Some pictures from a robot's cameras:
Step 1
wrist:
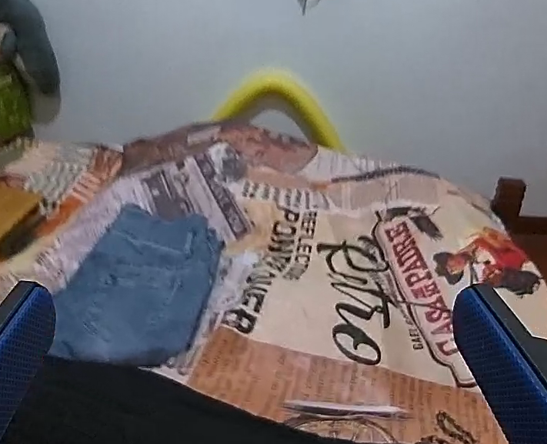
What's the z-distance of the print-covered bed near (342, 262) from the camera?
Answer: 68.2 centimeters
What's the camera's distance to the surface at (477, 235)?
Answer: 65.7 centimeters
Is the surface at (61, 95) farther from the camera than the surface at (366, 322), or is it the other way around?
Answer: the surface at (61, 95)
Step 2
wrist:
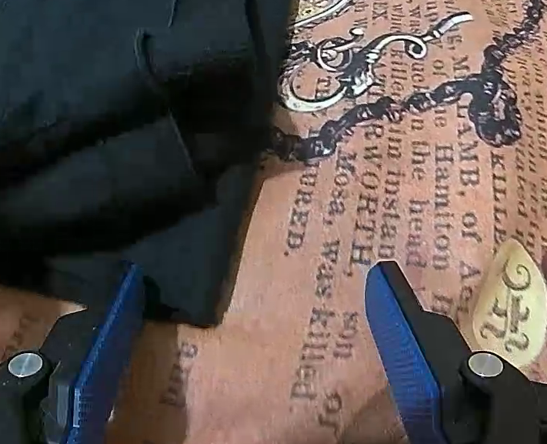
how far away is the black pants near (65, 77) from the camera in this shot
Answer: 13.8 centimeters
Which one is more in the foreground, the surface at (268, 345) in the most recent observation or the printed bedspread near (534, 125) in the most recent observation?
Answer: the surface at (268, 345) in the most recent observation
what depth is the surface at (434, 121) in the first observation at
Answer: 161.5 centimeters
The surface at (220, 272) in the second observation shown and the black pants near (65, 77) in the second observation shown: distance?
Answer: 7.9 centimeters
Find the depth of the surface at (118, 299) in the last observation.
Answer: 10.0 centimeters
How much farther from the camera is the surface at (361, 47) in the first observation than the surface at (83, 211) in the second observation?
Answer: 139.1 centimeters
